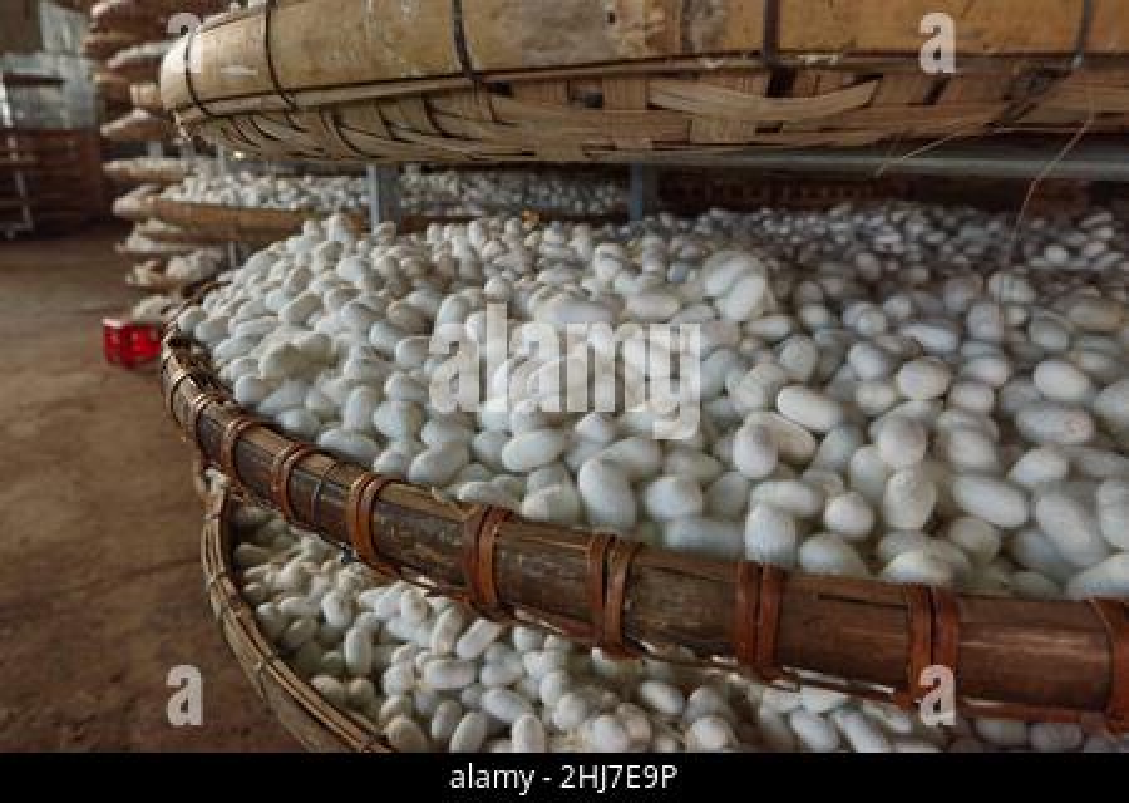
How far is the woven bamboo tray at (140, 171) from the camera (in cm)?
272.8
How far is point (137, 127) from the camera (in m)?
2.639
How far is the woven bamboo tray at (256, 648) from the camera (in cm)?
59.1
